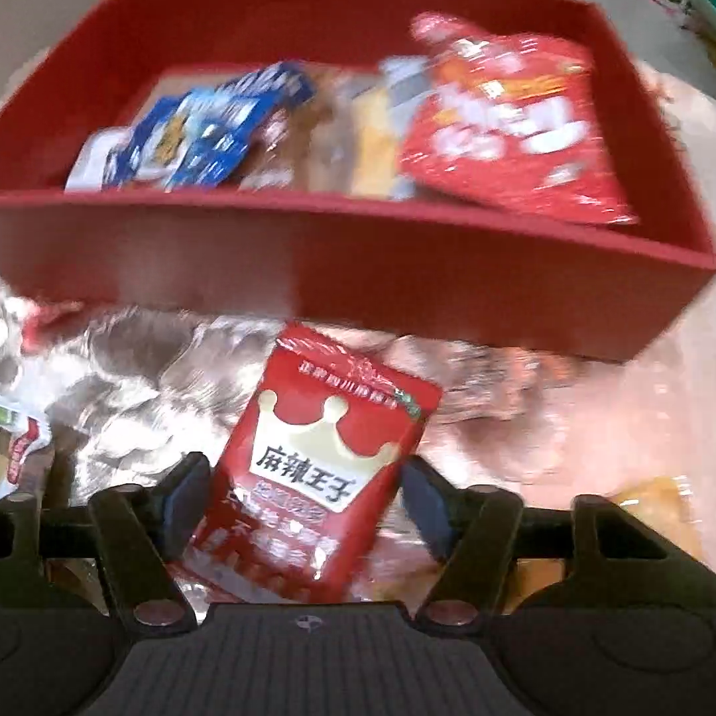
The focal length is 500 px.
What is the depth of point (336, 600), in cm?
14.0
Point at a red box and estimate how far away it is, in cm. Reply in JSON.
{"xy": [433, 269], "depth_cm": 14.3}
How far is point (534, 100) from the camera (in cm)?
14.5
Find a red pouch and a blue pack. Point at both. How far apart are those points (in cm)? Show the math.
Red pouch: pixel (307, 467), depth: about 15.8 cm
Blue pack: pixel (193, 138), depth: about 19.2 cm
Gap in the image plane: about 13.7 cm
Depth gap = 19.2 - 15.8 = 3.4 cm
Total distance = sqrt(gap in the image plane^2 + depth gap^2) = sqrt(13.7^2 + 3.4^2) = 14.1 cm
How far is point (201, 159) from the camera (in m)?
0.188
